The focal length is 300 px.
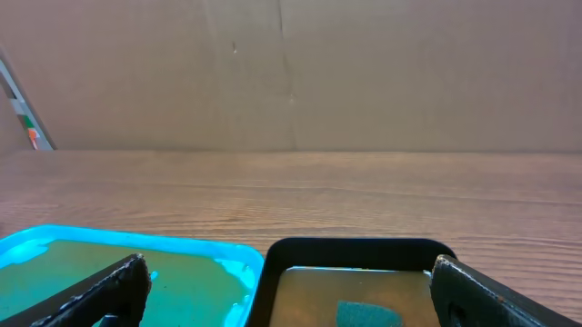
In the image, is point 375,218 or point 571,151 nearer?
point 375,218

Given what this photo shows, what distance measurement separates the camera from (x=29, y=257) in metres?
0.407

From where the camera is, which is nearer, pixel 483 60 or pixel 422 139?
pixel 483 60

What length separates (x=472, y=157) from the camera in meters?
0.545

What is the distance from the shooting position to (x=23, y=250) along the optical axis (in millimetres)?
423

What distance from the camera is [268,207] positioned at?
0.469 metres

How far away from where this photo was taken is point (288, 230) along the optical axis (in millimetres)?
410

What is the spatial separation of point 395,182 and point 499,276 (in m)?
0.216

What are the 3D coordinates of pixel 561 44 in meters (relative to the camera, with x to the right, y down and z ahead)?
(0.425, -0.184, 0.456)

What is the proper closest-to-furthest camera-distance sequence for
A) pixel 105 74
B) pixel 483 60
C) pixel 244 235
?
1. pixel 244 235
2. pixel 483 60
3. pixel 105 74

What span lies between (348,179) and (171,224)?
0.989 feet

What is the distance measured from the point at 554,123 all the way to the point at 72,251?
795 mm

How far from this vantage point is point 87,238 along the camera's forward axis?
1.410 feet

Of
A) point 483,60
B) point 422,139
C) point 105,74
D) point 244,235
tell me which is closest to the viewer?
point 244,235

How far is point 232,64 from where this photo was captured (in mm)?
604

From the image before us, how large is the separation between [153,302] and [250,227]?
15.4 cm

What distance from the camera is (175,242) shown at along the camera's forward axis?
39.2cm

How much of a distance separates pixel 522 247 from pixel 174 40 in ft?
2.217

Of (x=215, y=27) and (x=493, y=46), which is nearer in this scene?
(x=493, y=46)

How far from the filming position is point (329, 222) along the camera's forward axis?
0.418 m

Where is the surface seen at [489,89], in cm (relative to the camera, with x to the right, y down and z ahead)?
(35.0, -12.7, 50.9)

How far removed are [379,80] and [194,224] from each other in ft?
1.349

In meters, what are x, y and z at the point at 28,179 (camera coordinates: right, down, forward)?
(-0.603, 0.040, 0.678)
